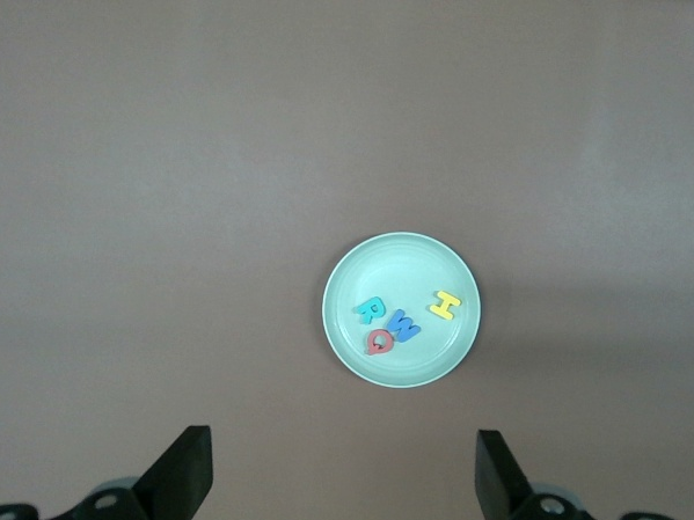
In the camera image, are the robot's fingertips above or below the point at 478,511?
The robot's fingertips appear above the point at 478,511 in the camera image.
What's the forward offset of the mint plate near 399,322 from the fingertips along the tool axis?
About 42.4 centimeters along the axis.
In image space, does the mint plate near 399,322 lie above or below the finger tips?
The mint plate near 399,322 appears above the finger tips in the camera image.
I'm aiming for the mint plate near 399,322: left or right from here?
Confirmed: right.
